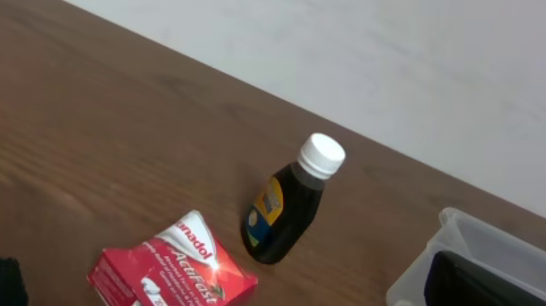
Which side of the image has the red box at [173, 287] in it, right or left?
Answer: Left.
Which direction, right or left, in the camera's frame, would you tell someone to slide the bottle at [288, 204] so it sits level with the gripper side to side?
Answer: Left.
